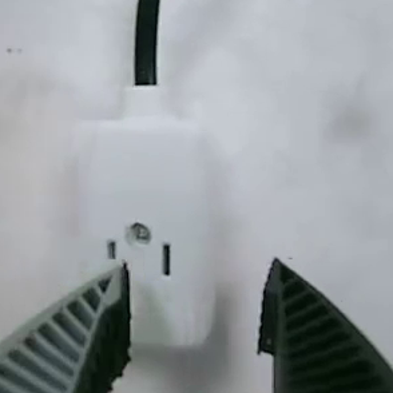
> From pixel (355,67), how far is pixel (114,157), in inches?
2.1 inches
> Roughly how far is pixel (79,226) from pixel (340,305) in the actual scene, in inches?
2.3 inches
> Range to pixel (195,132), in inches?
5.0 inches
> How far does pixel (340,305) lie from the point of view of this shot, in inches?
5.3 inches
